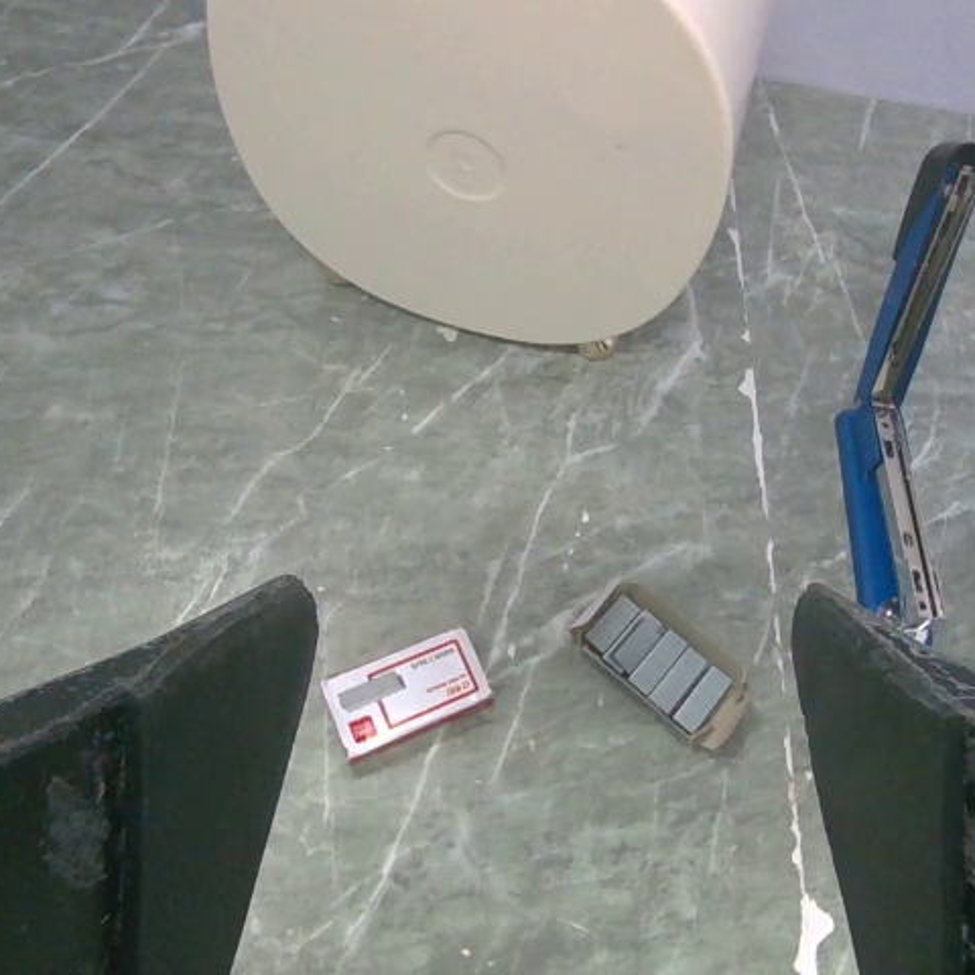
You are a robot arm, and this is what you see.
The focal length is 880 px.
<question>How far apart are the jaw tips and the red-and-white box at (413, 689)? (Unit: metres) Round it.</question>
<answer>0.26</answer>
